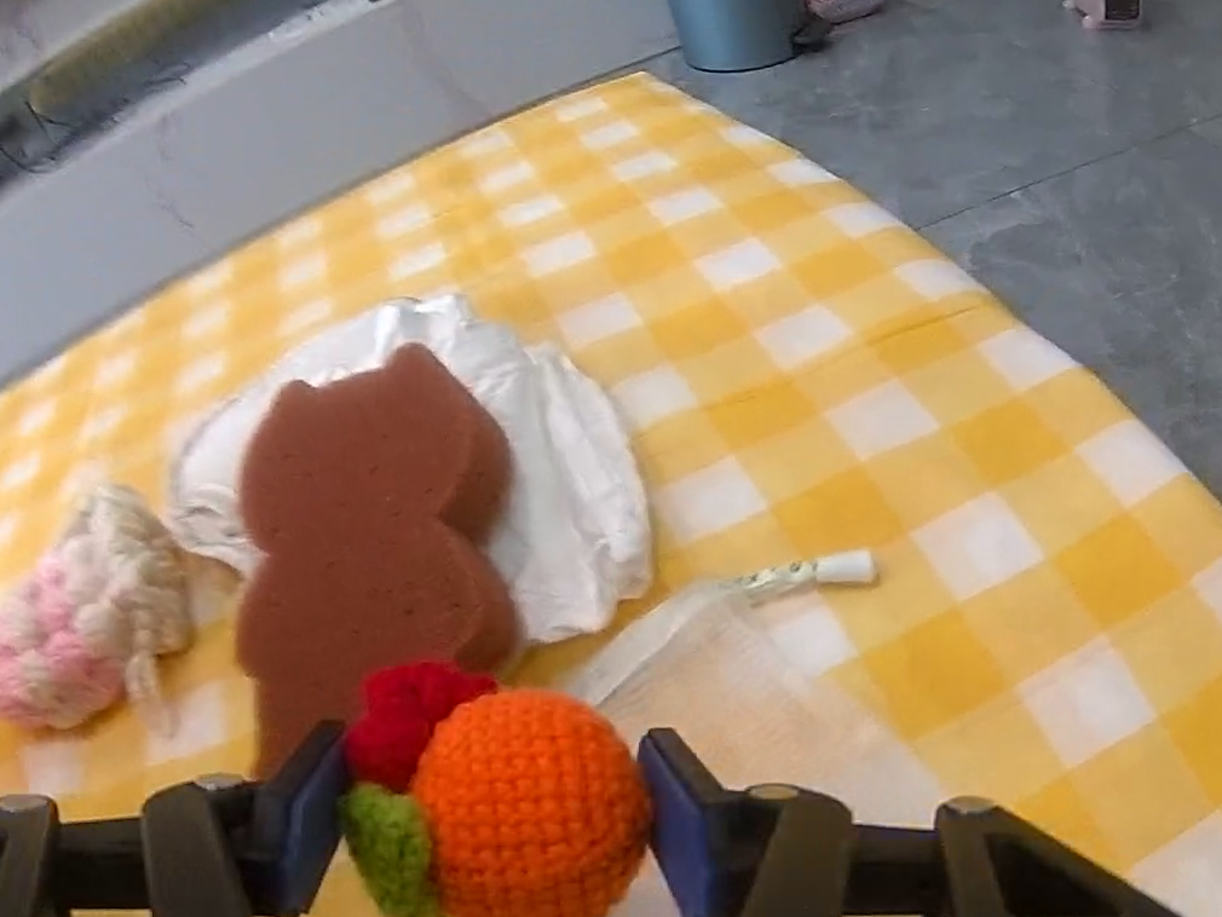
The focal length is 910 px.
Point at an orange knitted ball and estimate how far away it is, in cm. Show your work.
Location: (529, 795)
Edge pixels: (432, 839), (643, 784)
Size in the image = √((643 - 432)² + (839 - 784)²) = 218 px
Actual size ≈ 3.0 cm
Depth = focal length × actual size / size in the image = 910 × 3.0 / 218 = 12.5 cm
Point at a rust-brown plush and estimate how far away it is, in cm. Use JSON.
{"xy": [375, 478], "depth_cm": 24.1}
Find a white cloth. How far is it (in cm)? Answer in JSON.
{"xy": [570, 549], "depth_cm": 25.0}
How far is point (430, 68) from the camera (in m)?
1.502
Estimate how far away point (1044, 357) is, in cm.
25.8
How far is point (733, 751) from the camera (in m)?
0.214
